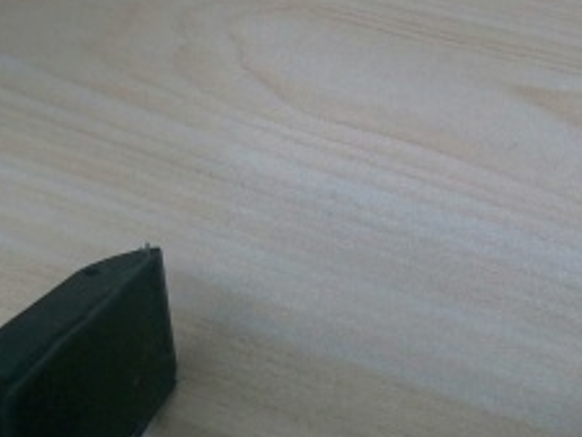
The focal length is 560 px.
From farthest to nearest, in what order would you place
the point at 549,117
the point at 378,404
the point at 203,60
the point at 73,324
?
the point at 203,60 > the point at 549,117 > the point at 378,404 > the point at 73,324

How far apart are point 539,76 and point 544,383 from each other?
0.070m

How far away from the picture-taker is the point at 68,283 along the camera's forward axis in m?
0.076

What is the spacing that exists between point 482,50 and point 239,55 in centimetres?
5.7

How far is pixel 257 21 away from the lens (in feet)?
0.465

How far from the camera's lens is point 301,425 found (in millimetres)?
94

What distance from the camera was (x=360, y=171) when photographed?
0.116 m

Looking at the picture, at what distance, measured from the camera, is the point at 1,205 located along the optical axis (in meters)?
0.125

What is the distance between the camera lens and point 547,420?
88 millimetres

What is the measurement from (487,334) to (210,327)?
50 millimetres

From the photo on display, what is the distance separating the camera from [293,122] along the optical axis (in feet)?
0.410

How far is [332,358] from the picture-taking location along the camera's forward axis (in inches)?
3.89

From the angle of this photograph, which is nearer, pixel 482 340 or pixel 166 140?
pixel 482 340

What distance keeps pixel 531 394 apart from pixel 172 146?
0.088 m

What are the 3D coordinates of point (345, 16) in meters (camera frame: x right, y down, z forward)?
(0.014, -0.049, 0.139)

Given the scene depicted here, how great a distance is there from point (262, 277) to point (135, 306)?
3.4 centimetres

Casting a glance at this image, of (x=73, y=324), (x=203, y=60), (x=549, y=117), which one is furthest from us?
(x=203, y=60)

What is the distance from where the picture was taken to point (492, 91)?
122 mm

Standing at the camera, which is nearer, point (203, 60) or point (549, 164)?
point (549, 164)

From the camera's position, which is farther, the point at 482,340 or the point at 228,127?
the point at 228,127

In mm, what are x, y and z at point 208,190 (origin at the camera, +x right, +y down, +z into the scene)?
(-16, -6, 120)

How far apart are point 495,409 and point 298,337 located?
3.6cm

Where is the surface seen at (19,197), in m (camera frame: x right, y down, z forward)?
(-0.054, -0.004, 0.126)
